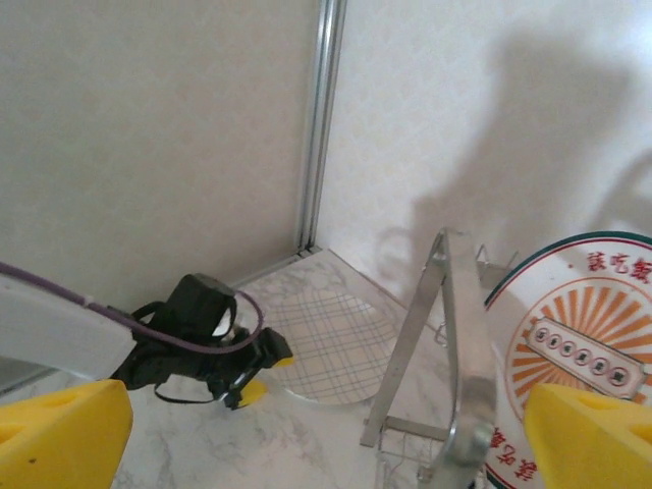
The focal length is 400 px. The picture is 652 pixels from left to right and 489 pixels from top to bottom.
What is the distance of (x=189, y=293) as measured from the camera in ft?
1.51

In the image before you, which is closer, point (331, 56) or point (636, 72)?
point (636, 72)

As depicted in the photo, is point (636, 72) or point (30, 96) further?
point (30, 96)

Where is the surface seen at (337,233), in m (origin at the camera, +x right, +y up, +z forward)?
(0.027, 0.032, 0.916)

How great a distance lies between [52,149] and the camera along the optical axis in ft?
1.70

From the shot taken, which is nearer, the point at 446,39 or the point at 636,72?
the point at 636,72

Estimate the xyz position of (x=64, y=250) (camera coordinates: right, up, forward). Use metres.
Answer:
(-0.393, -0.003, 0.598)

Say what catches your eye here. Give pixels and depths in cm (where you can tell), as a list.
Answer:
- medallion plate (581, 335): 25.8 cm
- dish rack (448, 335)

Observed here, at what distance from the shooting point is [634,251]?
0.24 meters

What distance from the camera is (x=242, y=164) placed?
0.76m

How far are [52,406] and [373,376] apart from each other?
63.5 centimetres

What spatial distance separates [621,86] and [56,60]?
2.113 ft

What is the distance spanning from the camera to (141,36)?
0.52 m

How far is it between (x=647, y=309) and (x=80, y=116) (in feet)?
2.03

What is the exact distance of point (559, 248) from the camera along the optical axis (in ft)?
0.97

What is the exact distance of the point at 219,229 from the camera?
0.80 metres

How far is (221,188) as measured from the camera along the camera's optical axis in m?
0.75

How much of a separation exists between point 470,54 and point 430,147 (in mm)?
147
